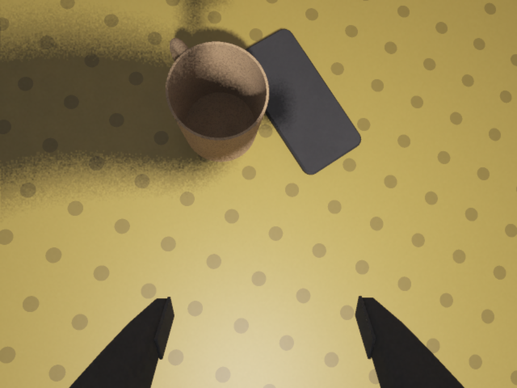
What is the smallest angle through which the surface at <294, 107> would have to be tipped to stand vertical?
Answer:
90 deg
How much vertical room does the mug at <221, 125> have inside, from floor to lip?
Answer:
8.7 centimetres
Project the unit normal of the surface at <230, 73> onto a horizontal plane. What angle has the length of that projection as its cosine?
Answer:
1 deg
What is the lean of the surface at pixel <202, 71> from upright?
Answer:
1 deg
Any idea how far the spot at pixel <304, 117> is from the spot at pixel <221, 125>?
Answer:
8.7 centimetres
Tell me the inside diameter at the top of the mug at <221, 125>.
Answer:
7.6 centimetres
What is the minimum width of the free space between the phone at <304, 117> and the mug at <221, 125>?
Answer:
0.9 centimetres
